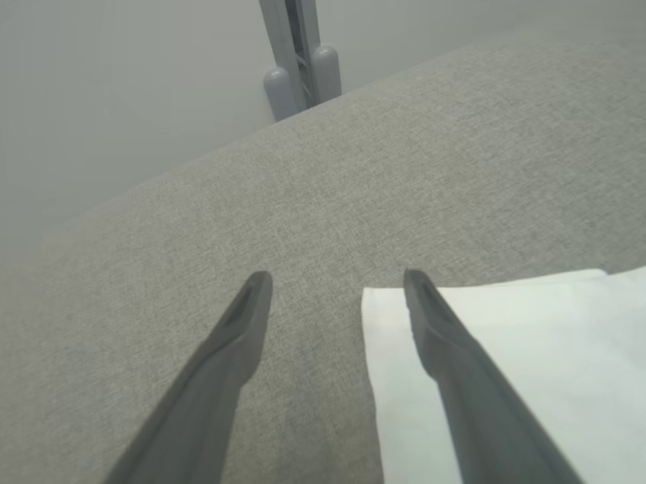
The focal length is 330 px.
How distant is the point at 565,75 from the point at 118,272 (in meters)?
0.282

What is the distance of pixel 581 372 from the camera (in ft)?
0.360

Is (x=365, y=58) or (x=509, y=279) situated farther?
(x=365, y=58)

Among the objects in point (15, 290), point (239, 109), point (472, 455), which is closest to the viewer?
point (472, 455)

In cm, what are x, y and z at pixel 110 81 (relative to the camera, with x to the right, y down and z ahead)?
(-23.6, -17.9, 37.8)

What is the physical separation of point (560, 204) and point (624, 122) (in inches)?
3.08

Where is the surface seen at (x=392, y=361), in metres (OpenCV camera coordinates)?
(0.026, 0.046, 0.122)

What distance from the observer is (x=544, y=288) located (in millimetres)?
126

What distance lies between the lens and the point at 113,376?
0.437 ft

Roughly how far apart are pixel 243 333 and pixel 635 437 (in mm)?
133

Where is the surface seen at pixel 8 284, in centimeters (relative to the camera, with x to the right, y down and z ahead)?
(-16.0, 2.1, 17.0)

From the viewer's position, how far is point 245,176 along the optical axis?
18.6cm

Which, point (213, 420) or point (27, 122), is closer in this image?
point (213, 420)

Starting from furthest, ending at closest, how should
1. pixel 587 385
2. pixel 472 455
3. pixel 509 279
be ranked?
pixel 509 279
pixel 587 385
pixel 472 455

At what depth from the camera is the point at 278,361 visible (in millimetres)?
128

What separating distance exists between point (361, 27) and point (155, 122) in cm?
30.7

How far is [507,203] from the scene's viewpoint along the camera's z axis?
153mm

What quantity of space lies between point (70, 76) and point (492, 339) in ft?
1.502

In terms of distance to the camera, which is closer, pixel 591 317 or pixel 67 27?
pixel 591 317

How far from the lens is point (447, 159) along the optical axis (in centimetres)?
17.2

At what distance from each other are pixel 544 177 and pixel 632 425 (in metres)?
0.112

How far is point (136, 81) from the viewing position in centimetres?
39.0

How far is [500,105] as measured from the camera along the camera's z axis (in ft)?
0.625
